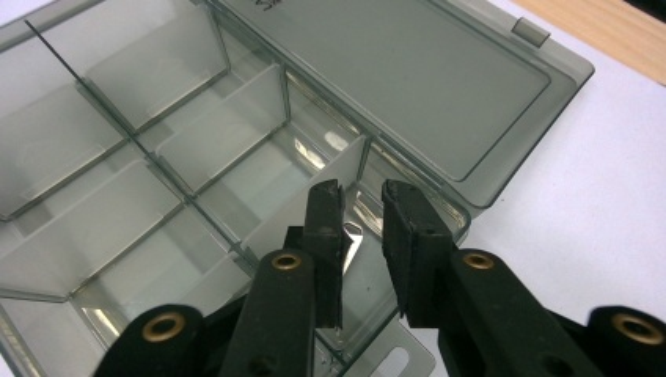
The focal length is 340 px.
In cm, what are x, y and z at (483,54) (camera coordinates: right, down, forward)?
(8.7, -7.8, 19.7)

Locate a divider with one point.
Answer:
(291, 220)

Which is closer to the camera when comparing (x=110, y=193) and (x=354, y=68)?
(x=110, y=193)

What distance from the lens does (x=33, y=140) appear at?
0.445ft

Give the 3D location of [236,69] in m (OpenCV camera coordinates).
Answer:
(-0.053, -0.065, 0.189)

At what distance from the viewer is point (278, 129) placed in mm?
175

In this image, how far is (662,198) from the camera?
0.168 metres

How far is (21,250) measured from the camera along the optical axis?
0.348 ft

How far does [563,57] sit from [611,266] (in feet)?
0.372

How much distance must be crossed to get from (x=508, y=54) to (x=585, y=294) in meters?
0.133

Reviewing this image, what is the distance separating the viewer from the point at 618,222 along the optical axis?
0.533 ft

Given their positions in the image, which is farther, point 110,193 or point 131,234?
point 131,234

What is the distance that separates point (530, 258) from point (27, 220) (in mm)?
227

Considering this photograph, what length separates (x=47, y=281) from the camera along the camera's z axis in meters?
0.125

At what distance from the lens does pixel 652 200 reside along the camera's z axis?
168 mm

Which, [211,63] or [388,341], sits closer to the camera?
[388,341]

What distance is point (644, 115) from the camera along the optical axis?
188mm

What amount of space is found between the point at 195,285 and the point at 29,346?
7.1cm
